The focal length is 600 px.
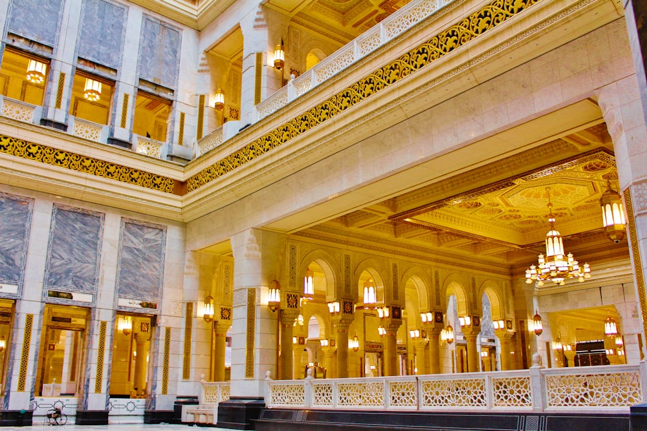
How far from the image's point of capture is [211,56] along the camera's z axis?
478 inches

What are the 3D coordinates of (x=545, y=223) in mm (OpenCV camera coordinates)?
(4540, 159, 12305)

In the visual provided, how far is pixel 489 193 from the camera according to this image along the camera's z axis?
33.9 ft

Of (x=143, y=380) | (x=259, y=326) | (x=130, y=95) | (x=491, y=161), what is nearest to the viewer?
(x=491, y=161)

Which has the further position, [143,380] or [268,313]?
[143,380]

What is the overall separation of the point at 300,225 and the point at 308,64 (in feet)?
14.7

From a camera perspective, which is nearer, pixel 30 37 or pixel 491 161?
pixel 491 161

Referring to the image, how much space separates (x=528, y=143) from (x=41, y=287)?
7.64 meters

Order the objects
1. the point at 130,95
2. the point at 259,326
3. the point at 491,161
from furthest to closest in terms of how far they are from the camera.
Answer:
1. the point at 130,95
2. the point at 259,326
3. the point at 491,161

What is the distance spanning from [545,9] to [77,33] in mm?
8307

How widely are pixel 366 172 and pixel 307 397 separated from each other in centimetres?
314

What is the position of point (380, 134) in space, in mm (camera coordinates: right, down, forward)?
(720, -1025, 7551)

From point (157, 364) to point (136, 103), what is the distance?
6.50 meters

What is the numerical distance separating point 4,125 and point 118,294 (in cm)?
328

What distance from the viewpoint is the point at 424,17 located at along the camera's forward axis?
6930 mm

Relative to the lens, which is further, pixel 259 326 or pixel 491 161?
pixel 259 326

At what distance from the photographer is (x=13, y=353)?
9172mm

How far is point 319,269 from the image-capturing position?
1608 cm

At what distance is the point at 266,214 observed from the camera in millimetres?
9359

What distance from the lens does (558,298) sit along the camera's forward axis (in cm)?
1555

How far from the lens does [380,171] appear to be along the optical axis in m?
7.45

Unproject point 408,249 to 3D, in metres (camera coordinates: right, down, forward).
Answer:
(1.81, 0.73, 12.76)

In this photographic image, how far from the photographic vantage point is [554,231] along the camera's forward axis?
10031 millimetres
